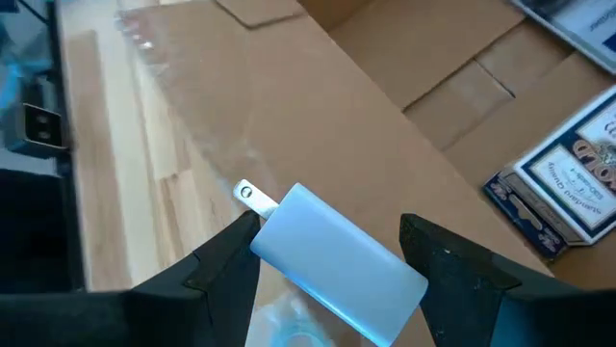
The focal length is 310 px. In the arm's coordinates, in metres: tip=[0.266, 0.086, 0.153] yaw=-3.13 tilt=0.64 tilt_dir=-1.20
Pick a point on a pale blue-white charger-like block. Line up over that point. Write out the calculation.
Pale blue-white charger-like block: at (339, 252)
Spot straight below the gripper: (336, 227)
Offset right in the image ~ 0.004 m
Offset up in the image ~ -0.008 m
Image right, in the arm's axes = (cos(yaw), sin(yaw)) = (cos(-3.13), sin(-3.13)) = (-1.000, -0.012)
Image up, in the arm's axes = (-sin(yaw), cos(yaw)) = (0.012, -1.000)
Move = offset right * image right + offset up * image up = 0.004 * (-1.000, -0.012) + (-0.008) * (0.012, -1.000) = (-0.004, 0.008) m
Target = tip + move = (0.266, 0.086) + (-0.004, 0.008) = (0.262, 0.094) m
Length of the move = sqrt((-0.004)**2 + 0.008**2) = 0.009 m
Lined up before moving (within 0.02 m)? 0.009 < 0.02, so yes
